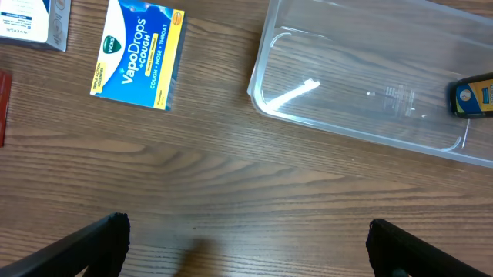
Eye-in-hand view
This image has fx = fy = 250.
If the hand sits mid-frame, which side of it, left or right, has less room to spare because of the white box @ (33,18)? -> left
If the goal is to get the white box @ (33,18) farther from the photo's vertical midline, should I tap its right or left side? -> right
